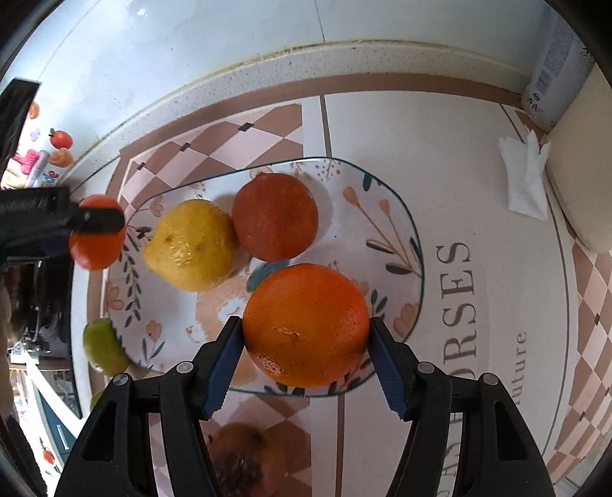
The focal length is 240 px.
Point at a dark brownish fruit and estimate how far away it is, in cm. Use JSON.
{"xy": [245, 455], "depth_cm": 10.5}
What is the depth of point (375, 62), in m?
0.190
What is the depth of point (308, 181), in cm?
16.6
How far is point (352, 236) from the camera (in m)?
0.162
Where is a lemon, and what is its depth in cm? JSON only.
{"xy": [193, 245], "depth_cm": 12.8}
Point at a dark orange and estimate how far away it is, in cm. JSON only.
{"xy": [275, 216], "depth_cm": 12.5}
